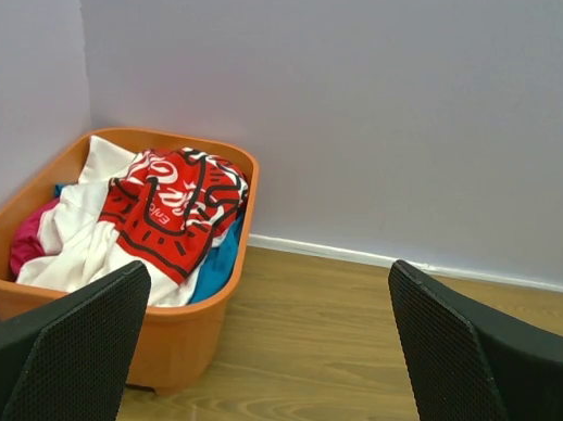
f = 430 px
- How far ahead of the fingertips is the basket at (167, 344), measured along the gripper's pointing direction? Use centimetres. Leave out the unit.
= 9.6
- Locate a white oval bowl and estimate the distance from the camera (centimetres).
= No white oval bowl in view.
